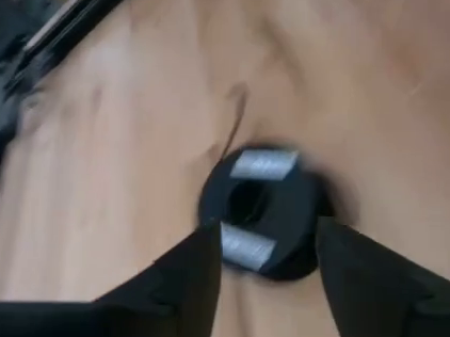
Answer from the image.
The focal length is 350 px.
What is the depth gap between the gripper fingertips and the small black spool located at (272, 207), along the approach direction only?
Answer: Projected onto the approach axis, the distance from the fingertips to the small black spool located at (272, 207) comes to 4.7 cm.
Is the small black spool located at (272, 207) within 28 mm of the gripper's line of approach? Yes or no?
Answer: yes
